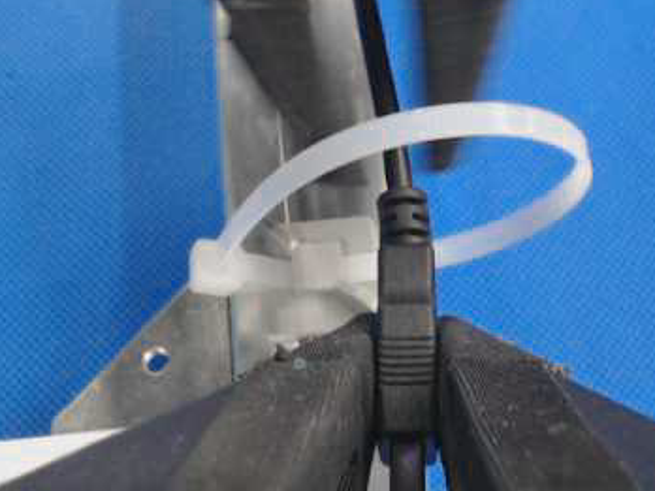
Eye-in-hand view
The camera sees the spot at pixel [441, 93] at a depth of 17.6 centimeters.
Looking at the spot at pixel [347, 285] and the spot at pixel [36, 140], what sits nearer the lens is the spot at pixel [347, 285].
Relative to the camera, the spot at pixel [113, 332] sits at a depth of 22.0 centimeters.
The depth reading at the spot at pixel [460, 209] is 22.9 centimeters.
